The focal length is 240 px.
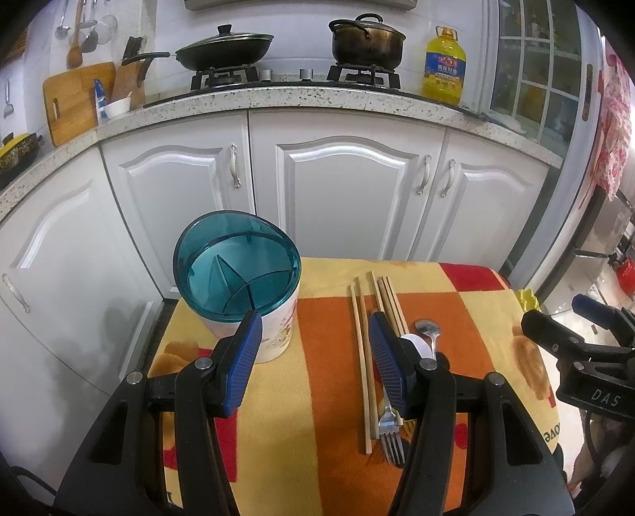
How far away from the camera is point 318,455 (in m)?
0.189

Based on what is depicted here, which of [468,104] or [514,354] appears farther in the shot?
[468,104]

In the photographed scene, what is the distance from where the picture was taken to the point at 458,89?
65.7cm

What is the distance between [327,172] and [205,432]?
1.795 ft

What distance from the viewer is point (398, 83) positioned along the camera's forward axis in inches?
24.03

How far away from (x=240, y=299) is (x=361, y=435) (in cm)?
19.9

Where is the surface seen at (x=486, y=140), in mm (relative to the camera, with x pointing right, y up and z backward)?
(431, 298, -444)

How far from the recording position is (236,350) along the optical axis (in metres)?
0.085

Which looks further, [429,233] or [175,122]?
[429,233]

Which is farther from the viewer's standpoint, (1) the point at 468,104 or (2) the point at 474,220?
(1) the point at 468,104

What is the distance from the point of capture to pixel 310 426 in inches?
8.44

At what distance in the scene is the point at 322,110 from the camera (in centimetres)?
43.1

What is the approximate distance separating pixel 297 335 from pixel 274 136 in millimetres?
404

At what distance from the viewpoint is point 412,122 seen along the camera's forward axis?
43.9 centimetres

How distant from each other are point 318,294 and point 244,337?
26.1 centimetres

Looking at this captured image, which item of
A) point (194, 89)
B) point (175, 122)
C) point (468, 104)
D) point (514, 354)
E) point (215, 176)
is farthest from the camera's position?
point (468, 104)

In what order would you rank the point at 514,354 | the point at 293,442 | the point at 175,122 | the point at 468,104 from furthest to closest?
the point at 468,104 → the point at 175,122 → the point at 514,354 → the point at 293,442

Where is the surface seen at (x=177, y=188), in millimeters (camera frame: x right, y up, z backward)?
(-355, 184, -544)

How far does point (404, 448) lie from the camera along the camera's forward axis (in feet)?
0.620

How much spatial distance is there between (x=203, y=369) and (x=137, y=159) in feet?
2.136

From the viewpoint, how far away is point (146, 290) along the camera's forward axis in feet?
2.437

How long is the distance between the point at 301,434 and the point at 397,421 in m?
0.106

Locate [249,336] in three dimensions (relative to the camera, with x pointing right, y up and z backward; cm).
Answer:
(-2.8, -3.3, -9.9)
